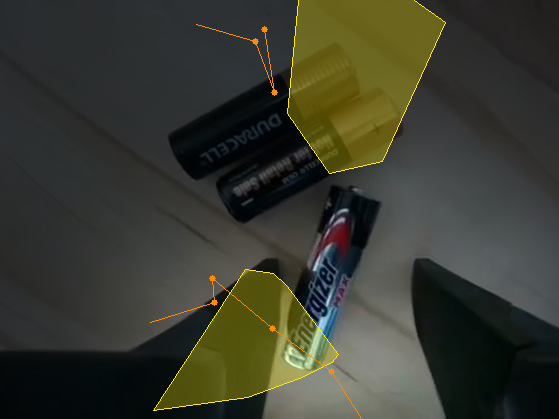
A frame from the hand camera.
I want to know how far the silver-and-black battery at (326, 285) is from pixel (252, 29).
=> 6.8 cm.
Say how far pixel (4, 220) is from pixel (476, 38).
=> 13.6 cm.
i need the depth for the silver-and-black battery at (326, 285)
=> 9.5 cm.
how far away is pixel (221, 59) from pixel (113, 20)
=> 2.9 cm.
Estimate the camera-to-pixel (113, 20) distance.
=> 9.9 cm.
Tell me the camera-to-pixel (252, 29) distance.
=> 9.7 cm.
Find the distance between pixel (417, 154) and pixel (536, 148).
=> 3.2 cm.
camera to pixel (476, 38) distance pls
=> 9.3 cm.
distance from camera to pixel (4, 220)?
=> 10.9 cm.
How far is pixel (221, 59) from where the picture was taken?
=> 9.8 cm.
